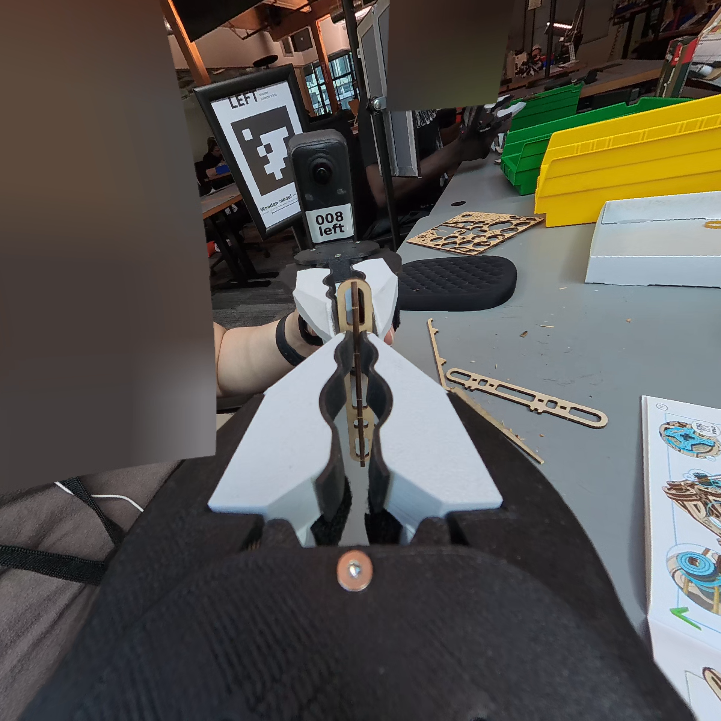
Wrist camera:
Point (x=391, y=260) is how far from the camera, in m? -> Close to 0.226 m.
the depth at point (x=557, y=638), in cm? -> About 4.3 cm from the camera.
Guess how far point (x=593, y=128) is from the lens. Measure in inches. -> Point (x=593, y=128) sits about 21.1 in away.
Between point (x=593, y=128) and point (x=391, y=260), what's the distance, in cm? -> My estimate is 60.0 cm.
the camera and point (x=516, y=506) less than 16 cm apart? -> Yes
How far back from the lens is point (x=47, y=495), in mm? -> Looks like 196 mm.
